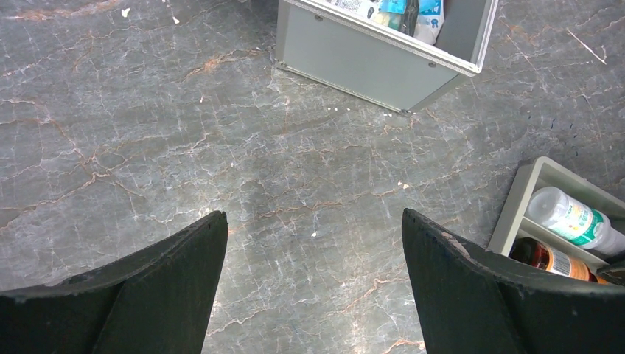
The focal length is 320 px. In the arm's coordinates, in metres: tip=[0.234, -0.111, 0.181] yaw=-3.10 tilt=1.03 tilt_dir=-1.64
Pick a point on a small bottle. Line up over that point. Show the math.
Small bottle: pixel (578, 223)
Going straight down, the gripper lands at: (286, 221)
Gap right in the image ~ 0.293 m
Gap up in the image ~ -0.006 m
Image right, in the arm's axes = (cos(yaw), sin(yaw)) = (cos(-3.10), sin(-3.10)) = (-0.999, -0.042)
Image up, in the arm's axes = (-sin(yaw), cos(yaw)) = (0.042, -0.999)
Move = gap right * image right + gap up * image up = 0.293 * (-0.999, -0.042) + (-0.006) * (0.042, -0.999) = (-0.293, -0.006) m
Target = tip + move = (0.234, -0.111) + (-0.293, -0.006) = (-0.059, -0.117) m
Length of the move = sqrt((-0.293)**2 + (-0.006)**2) = 0.293 m
Lined up to begin with (within 0.02 m)? 0.293 >= 0.02, so no
